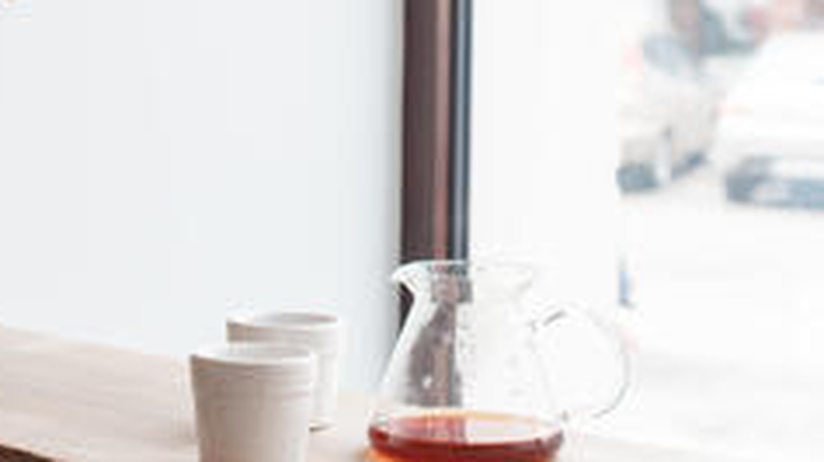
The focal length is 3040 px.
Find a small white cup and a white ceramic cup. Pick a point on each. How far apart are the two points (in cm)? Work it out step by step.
Small white cup: at (300, 335), depth ≈ 194.3 cm
White ceramic cup: at (255, 408), depth ≈ 182.0 cm
Difference across the image ≈ 3.8 cm
Depth difference = 194.3 - 182.0 = 12.3 cm
Total distance = √(difference across the image² + depth difference²) = √(3.8² + 12.3²) = 12.9 cm
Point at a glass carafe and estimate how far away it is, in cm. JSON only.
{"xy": [488, 369], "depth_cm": 187.0}
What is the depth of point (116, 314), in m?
2.506
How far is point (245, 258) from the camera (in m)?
2.634
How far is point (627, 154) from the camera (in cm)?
271.6
